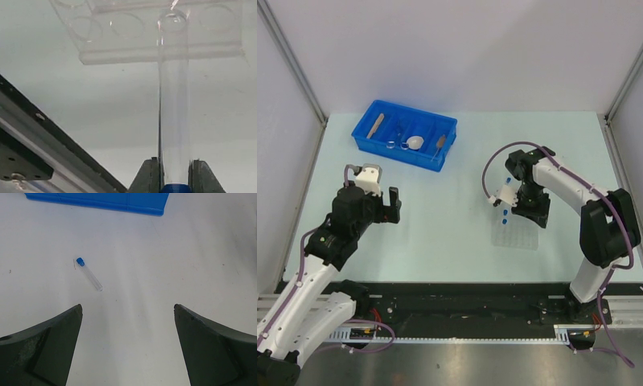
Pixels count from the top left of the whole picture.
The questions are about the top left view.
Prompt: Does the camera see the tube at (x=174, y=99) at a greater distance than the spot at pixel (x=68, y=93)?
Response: No

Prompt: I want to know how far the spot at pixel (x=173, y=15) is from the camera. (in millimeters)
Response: 187mm

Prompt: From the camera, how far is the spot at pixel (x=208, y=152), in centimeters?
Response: 31.6cm

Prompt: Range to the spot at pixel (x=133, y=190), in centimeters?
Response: 10.5cm

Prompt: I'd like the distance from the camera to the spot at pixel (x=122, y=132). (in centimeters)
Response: 31.5cm

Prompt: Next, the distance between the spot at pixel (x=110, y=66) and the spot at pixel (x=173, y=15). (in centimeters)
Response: 7.0cm

